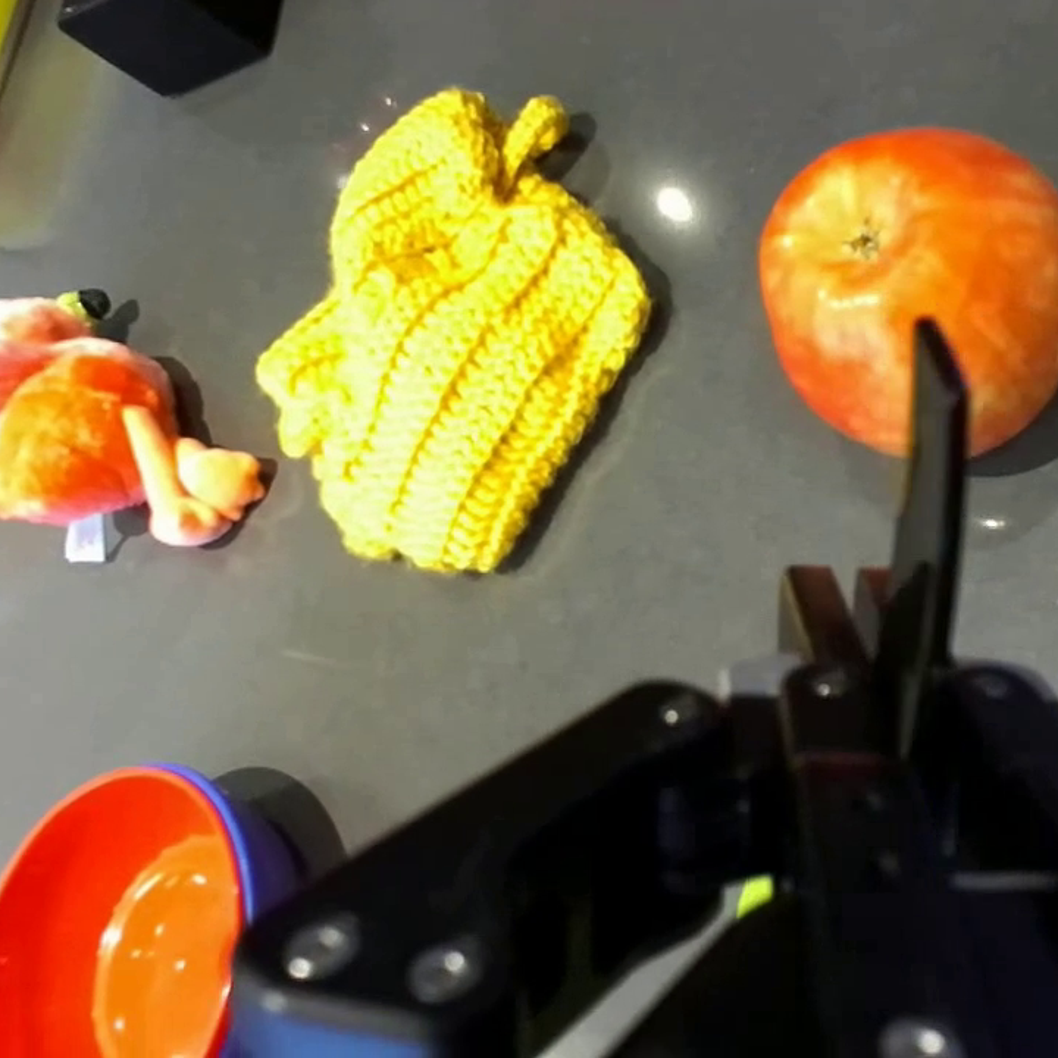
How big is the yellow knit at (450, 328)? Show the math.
True size ~ 16.4 cm
Edge pixels: (333, 519), (544, 178)
Size in pixels = sqrt((544 - 333)**2 + (519 - 178)**2) = 401 px
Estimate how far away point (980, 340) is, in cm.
27.2
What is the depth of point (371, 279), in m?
0.419
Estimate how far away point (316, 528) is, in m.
0.481
